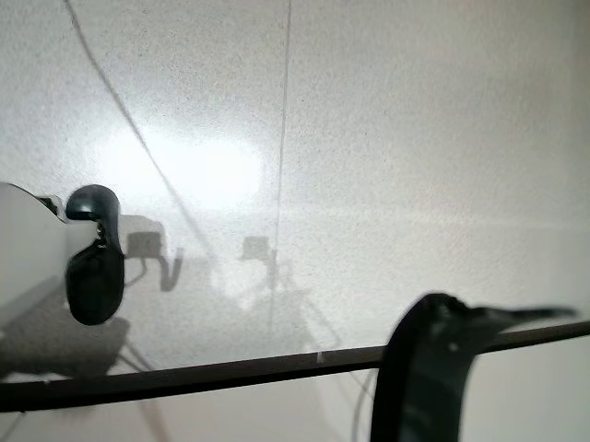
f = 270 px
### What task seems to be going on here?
No clear task can be made out, as the gripper seems to be just hovering over an empty pale surface.

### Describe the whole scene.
A pale, speckled surface fills most of the view, with a bright glare patch and several soft shadows on it. A black curved part attached to something white sticks in from the left, and another dark curved part rises from the bottom right. A dark strip runs across the lower part of the photo, with a plain pale area below it.

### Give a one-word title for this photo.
Gripper

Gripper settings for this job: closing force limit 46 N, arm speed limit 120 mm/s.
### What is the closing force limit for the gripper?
The closing force limit is 46 N.

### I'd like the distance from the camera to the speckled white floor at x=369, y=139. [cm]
20.7 cm.

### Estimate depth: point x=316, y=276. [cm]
19.8 cm.

